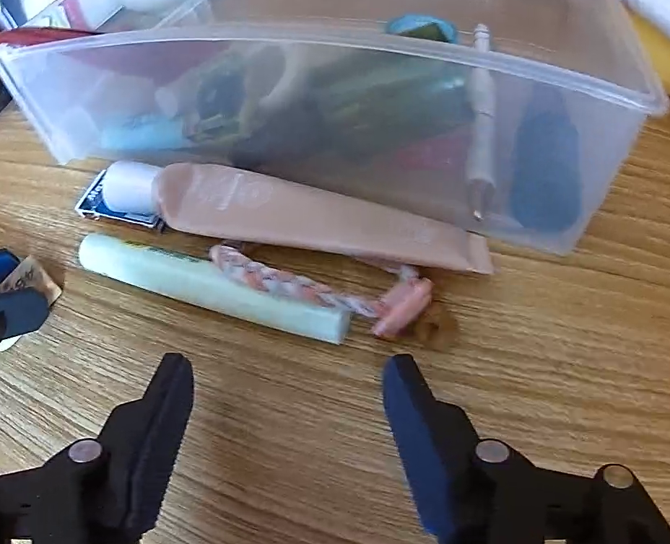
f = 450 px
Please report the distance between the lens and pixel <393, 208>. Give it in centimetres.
Around 14.9cm.
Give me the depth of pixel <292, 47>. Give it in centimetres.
Around 11.0cm.
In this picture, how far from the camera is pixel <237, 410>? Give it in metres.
Around 0.130m.
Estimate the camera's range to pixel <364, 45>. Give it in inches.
Around 4.1in.
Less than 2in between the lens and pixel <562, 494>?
No.
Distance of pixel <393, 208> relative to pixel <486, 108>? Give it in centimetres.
Around 5.1cm.
